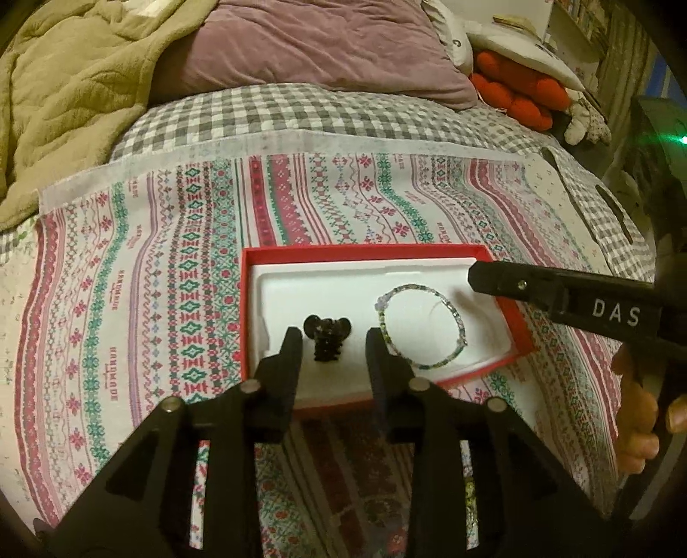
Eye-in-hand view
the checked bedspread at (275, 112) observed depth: 30 centimeters
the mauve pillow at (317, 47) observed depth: 39 centimeters
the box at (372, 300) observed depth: 16 centimeters
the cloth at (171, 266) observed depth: 19 centimeters
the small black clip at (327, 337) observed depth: 13 centimeters
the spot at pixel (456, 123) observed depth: 41 centimeters
